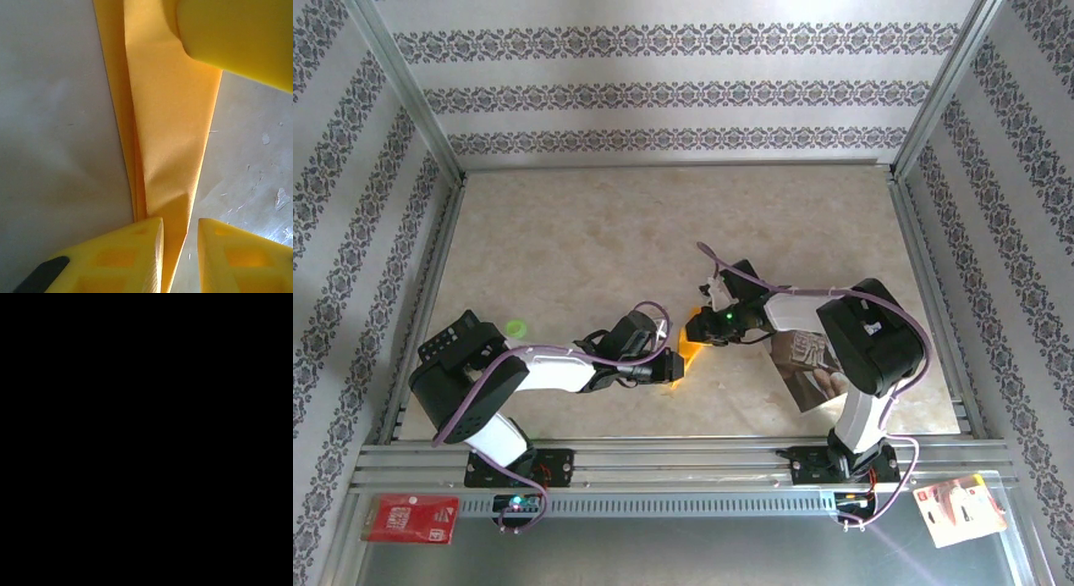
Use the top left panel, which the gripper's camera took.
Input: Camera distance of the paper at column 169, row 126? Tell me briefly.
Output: Estimated at 8.8 centimetres.
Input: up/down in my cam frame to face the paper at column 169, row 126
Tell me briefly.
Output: It's up.
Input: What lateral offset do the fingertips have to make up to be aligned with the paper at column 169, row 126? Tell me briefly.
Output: I'd say 0.4 centimetres left.
